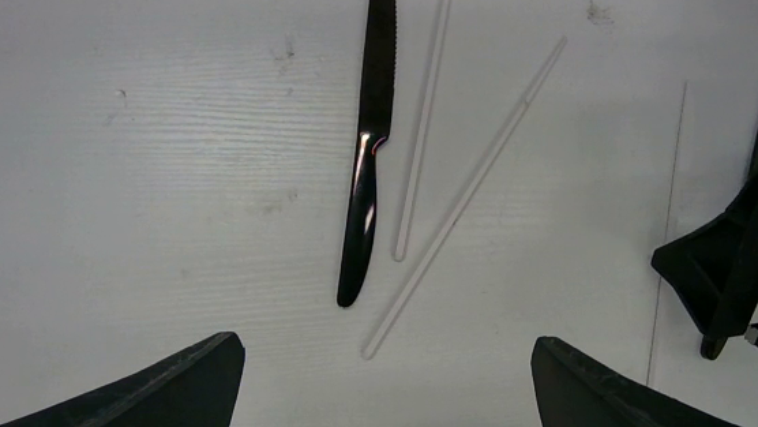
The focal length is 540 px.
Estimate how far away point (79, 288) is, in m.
0.293
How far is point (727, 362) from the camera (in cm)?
35.6
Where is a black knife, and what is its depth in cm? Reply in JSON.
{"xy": [379, 51], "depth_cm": 31.0}
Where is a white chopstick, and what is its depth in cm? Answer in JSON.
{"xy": [516, 116], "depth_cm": 32.5}
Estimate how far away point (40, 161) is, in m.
0.287
